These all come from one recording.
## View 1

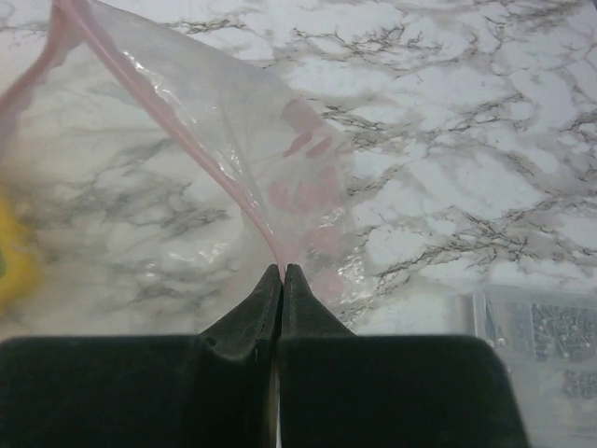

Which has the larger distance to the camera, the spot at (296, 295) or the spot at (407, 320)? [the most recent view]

My answer is the spot at (407, 320).

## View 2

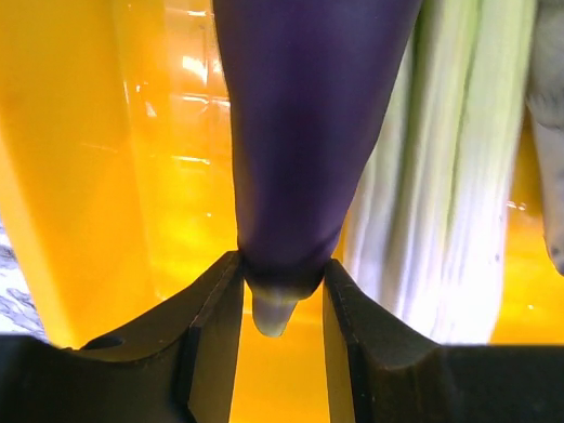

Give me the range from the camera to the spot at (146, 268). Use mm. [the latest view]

I'd say 209 mm.

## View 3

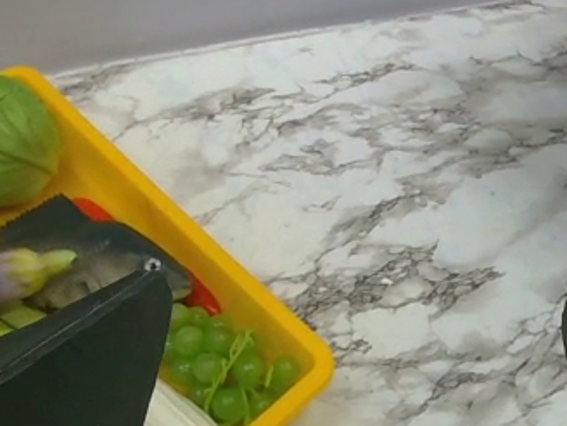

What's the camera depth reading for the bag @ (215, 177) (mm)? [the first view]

Looks like 388 mm.

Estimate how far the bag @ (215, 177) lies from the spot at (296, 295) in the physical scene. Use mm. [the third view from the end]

roughly 300 mm

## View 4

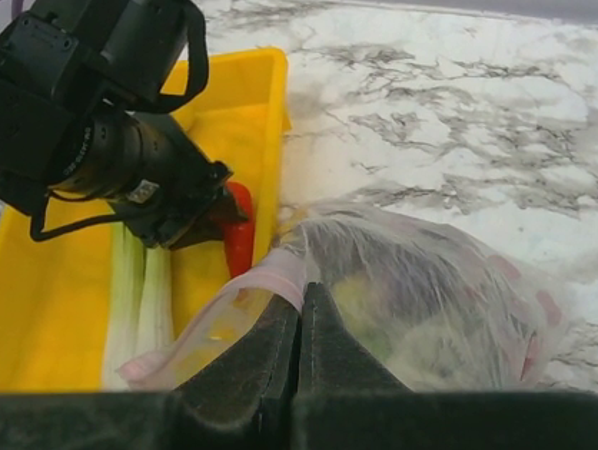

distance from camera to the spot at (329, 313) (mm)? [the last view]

Roughly 122 mm from the viewpoint.

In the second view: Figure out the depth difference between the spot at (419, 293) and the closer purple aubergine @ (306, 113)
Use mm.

About 53 mm further away.

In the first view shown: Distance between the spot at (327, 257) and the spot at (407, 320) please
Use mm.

Around 101 mm.

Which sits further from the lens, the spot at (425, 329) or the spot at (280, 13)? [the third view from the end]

Probably the spot at (425, 329).

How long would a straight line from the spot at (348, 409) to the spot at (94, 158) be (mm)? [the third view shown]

Close to 263 mm.

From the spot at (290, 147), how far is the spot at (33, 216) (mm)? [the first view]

268 mm or so.

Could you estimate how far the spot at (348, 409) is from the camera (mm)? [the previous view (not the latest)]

450 mm.

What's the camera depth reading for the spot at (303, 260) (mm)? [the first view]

Close to 368 mm.

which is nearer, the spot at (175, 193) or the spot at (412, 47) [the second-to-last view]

Closer: the spot at (175, 193)

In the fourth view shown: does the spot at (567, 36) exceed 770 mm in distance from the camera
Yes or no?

No

